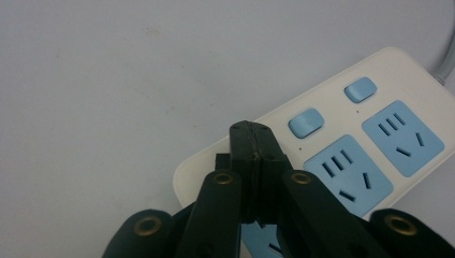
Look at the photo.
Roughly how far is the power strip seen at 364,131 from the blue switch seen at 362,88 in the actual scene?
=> 1.0 inches.
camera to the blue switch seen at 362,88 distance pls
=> 5.2 inches.
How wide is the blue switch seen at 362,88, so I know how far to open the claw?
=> 0.4 inches.
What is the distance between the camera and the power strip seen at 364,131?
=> 4.8 inches.
